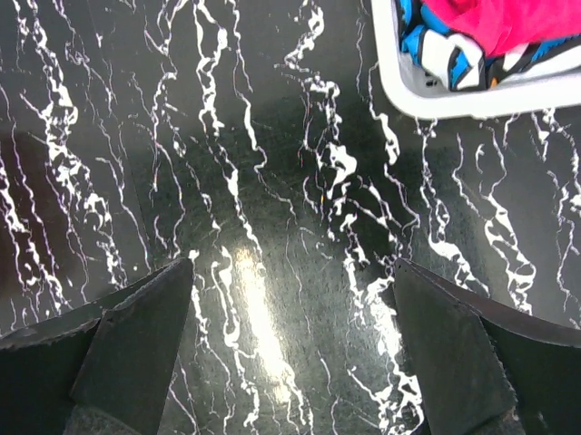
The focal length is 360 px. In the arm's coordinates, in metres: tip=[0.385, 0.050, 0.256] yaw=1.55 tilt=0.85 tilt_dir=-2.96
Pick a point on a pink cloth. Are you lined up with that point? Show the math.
Pink cloth: pixel (501, 24)
Where the gripper would land if lowered vertically: (341, 230)
Error right in the image ≈ 0.130 m
Error up in the image ≈ 0.165 m
Image right, in the arm's axes = (cos(yaw), sin(yaw)) = (cos(1.55), sin(1.55)) = (0.021, 1.000)
Image up, in the arm's axes = (-sin(yaw), cos(yaw)) = (-1.000, 0.021)
Move = error right · image right + error up · image up = 0.130 · (0.021, 1.000) + 0.165 · (-1.000, 0.021) = (-0.162, 0.133) m
Target = tip + move = (0.385, 0.050) + (-0.162, 0.133) = (0.223, 0.183) m
Distance to move = √((-0.162)² + 0.133²) = 0.210 m
Lined up (within 0.02 m)? 0.210 ≥ 0.02, so no
